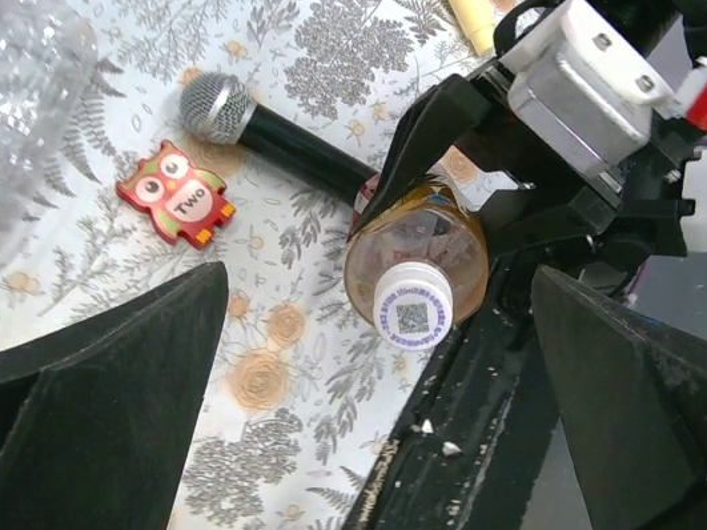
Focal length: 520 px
**The microphone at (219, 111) vs. the cap at (414, 302): which is closer to the gripper fingertips?**
The cap

**Which way does the owl block at (169, 189) need to move, left or right, to be horizontally centred in the photo?**
Right

**how far and which way, in camera directions (left/right, up/down, forward/back), is the bottle at (417, 266) from the cap at (414, 302)? I need it in centimeters.**
0.1 cm to the right, 1.2 cm up, 0.8 cm forward

**can you tell me if the owl block at (169, 189) is down or up from the cap at (414, 302) in the picture?**
Up

**Would the gripper's fingertips be past the owl block at (169, 189) after a 30 cm push forward? Write 1 for yes and 0 for no.**
1

